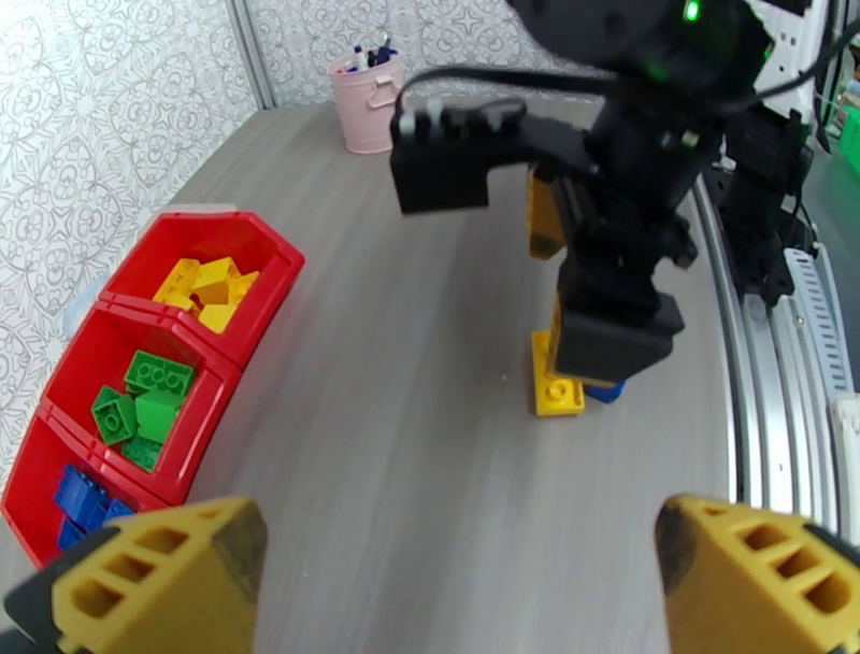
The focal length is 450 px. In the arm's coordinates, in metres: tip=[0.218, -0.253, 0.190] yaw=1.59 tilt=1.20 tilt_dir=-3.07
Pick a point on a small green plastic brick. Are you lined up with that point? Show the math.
Small green plastic brick: pixel (112, 407)
Where the gripper would land if lowered straight down: (492, 595)
Gap right in the picture ≈ -0.296 m
Gap up in the picture ≈ 0.104 m
Picture right, in the arm's axes = (cos(yaw), sin(yaw)) = (cos(1.59), sin(1.59)) = (-0.019, 1.000)
Picture up, in the arm's axes = (-sin(yaw), cos(yaw)) = (-1.000, -0.019)
Move = gap right · picture right + gap up · picture up = -0.296 · (-0.019, 1.000) + 0.104 · (-1.000, -0.019) = (-0.098, -0.298) m
Target = tip + move = (0.218, -0.253) + (-0.098, -0.298) = (0.120, -0.551) m
Length of the move = √((-0.098)² + (-0.298)²) = 0.314 m
Lined up (within 0.02 m)? 0.314 ≥ 0.02, so no
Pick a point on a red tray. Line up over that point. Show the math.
Red tray: pixel (237, 235)
Where the gripper would land if lowered straight down: (492, 595)
Gap right in the picture ≈ -0.213 m
Gap up in the picture ≈ 0.278 m
Picture right, in the arm's axes = (cos(yaw), sin(yaw)) = (cos(1.59), sin(1.59)) = (-0.019, 1.000)
Picture up, in the arm's axes = (-sin(yaw), cos(yaw)) = (-1.000, -0.019)
Move = gap right · picture right + gap up · picture up = -0.213 · (-0.019, 1.000) + 0.278 · (-1.000, -0.019) = (-0.274, -0.218) m
Target = tip + move = (0.218, -0.253) + (-0.274, -0.218) = (-0.056, -0.471) m
Length of the move = √((-0.274)² + (-0.218)²) = 0.350 m
Lined up to begin with (within 0.02 m)? 0.350 ≥ 0.02, so no
